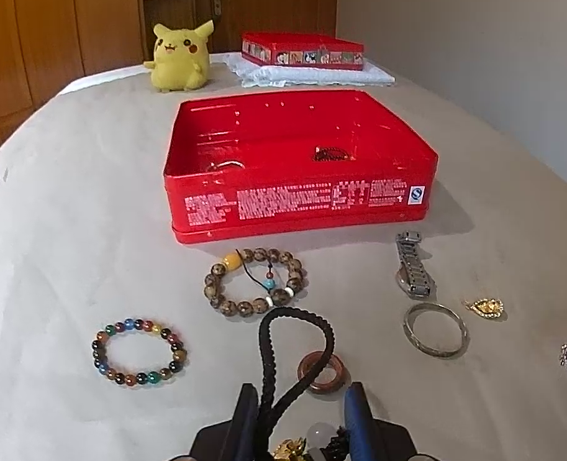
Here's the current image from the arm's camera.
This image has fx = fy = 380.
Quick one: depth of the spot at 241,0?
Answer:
2401 mm
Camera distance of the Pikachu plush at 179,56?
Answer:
712 mm
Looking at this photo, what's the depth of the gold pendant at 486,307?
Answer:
265 mm
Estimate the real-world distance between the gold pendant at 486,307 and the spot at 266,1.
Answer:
2812 mm
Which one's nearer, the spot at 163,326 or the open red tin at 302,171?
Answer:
the spot at 163,326
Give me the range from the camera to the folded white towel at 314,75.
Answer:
791 mm
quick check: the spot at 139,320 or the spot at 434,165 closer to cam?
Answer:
the spot at 139,320
